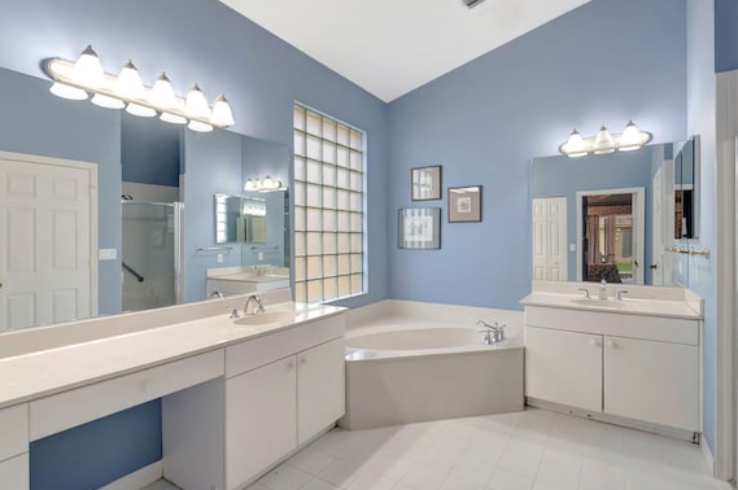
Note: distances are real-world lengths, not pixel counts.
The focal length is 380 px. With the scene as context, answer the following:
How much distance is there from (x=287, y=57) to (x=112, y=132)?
1.41 m

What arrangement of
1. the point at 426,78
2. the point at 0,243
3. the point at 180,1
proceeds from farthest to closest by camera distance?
the point at 426,78 > the point at 180,1 > the point at 0,243

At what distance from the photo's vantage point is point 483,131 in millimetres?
3361

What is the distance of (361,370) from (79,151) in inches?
72.4

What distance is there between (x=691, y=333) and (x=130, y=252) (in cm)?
296

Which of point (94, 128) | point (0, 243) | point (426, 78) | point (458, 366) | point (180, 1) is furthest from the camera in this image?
point (426, 78)

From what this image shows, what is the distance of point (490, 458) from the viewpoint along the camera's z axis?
2.05 meters

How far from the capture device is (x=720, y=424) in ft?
5.96

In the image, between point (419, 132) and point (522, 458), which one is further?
point (419, 132)

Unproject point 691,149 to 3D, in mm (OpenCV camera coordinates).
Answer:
(1914, -565, 2240)

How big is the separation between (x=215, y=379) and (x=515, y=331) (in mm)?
2409

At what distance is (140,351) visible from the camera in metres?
1.49

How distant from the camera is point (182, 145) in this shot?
2031 mm

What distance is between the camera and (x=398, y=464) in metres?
2.00

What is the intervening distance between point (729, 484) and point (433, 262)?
7.72 feet

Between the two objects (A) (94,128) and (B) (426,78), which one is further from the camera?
(B) (426,78)

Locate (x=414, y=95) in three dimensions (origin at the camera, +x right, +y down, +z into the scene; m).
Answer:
(0.45, -1.47, 3.71)

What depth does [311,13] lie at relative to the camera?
2.44m

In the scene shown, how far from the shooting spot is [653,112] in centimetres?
269

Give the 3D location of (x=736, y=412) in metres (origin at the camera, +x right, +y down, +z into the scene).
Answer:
(1.71, 0.78, 1.77)

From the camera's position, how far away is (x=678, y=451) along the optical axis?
6.87 ft

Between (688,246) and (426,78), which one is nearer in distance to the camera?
(688,246)

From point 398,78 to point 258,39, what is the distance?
1.40m
